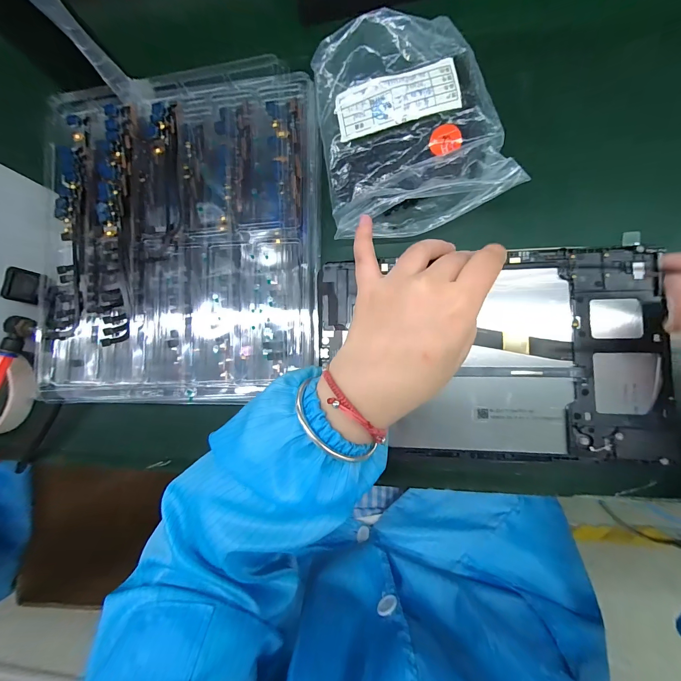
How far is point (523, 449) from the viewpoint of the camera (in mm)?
224

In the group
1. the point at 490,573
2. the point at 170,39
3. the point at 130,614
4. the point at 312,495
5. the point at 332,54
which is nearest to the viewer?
the point at 312,495

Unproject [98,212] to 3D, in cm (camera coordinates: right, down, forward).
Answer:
(-20.0, -10.6, 26.4)

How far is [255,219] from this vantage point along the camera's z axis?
0.848 ft

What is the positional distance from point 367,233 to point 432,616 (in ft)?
1.086

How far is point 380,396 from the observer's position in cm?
17.7

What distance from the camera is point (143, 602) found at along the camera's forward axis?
0.215m

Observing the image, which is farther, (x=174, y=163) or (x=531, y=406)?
(x=174, y=163)

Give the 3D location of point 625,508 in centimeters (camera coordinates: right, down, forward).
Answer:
(71.5, 42.1, 80.2)

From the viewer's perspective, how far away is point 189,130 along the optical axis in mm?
265

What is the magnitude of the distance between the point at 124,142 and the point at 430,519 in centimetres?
48.5

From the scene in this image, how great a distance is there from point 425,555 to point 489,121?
1.393 feet

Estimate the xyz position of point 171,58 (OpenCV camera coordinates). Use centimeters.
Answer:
(-45.6, -76.0, 86.2)

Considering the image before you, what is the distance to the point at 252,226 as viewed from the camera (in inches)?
10.14

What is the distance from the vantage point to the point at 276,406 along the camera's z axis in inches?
7.80

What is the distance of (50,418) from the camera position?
11.43 inches

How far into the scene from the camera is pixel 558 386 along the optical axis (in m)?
0.226

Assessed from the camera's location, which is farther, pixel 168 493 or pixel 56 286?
pixel 56 286

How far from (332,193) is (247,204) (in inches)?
2.92

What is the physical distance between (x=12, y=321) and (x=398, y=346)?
34.3 cm

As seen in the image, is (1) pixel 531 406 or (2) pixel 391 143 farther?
(2) pixel 391 143

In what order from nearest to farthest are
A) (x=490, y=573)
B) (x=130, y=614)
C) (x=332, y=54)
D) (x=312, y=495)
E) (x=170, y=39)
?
(x=312, y=495) → (x=130, y=614) → (x=332, y=54) → (x=490, y=573) → (x=170, y=39)

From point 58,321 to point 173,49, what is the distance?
992mm
